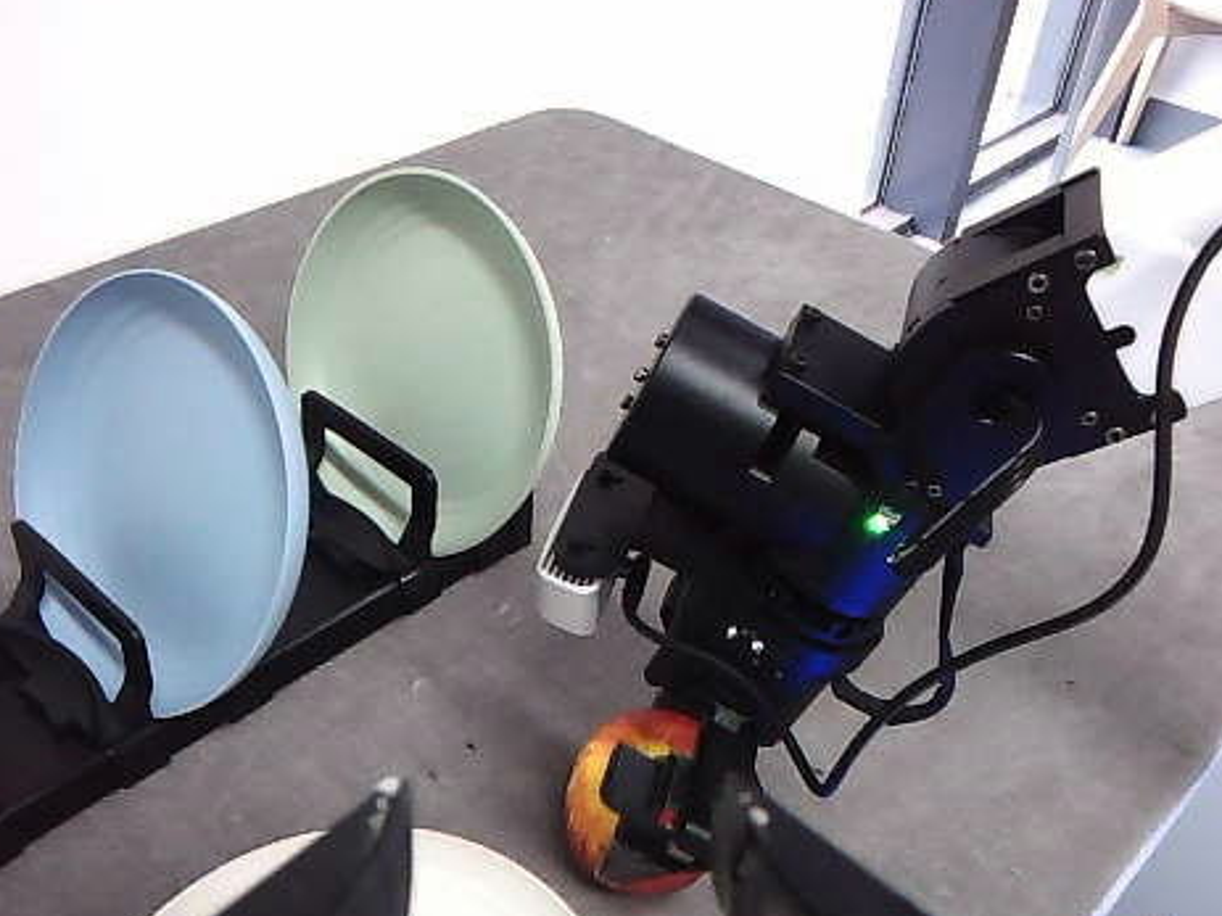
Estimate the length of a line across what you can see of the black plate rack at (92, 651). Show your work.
Real span ≈ 13.5 cm
Edges: (14, 524), (162, 764)
Span in pixels = √((162 - 14)² + (764 - 524)²) = 282 px
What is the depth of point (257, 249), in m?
0.911
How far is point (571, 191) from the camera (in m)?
1.013
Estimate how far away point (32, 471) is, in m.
0.579
